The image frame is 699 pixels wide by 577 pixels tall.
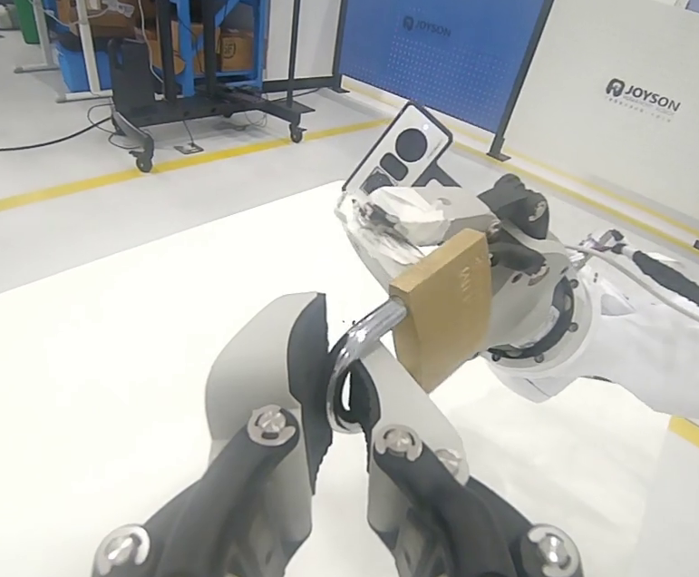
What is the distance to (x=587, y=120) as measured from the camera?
2642mm

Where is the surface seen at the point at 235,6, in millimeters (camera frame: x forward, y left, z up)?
(2809, 712, 1750)

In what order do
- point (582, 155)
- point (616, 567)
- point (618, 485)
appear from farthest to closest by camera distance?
point (582, 155) → point (618, 485) → point (616, 567)

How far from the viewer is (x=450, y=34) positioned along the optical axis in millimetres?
2958

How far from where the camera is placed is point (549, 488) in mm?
378

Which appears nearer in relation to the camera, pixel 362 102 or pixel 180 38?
pixel 180 38

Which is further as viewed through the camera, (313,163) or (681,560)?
(313,163)

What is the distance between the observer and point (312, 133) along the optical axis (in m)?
2.816

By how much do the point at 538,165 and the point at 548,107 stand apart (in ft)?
1.149

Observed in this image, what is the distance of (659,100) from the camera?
2.376 metres

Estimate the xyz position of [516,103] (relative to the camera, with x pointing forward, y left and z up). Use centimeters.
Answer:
(286.6, -106.2, 117.1)

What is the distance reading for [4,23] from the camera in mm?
3546

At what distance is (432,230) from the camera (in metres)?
0.148

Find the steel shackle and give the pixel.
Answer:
(365, 327)

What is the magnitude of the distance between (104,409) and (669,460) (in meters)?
1.537

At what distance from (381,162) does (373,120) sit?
3.163 meters

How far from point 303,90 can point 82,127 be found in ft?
5.509

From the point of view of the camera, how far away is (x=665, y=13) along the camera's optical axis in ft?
7.271
